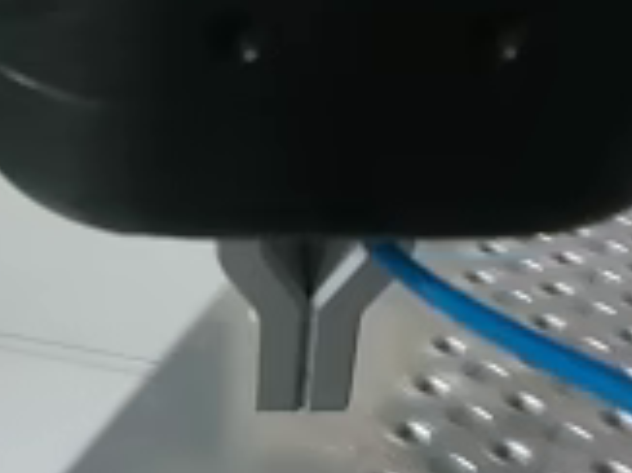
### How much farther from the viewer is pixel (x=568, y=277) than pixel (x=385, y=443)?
0.08 metres

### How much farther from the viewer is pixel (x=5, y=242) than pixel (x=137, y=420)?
1.30 metres

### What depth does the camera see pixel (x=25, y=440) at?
1.41 metres

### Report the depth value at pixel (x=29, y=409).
1.48 metres

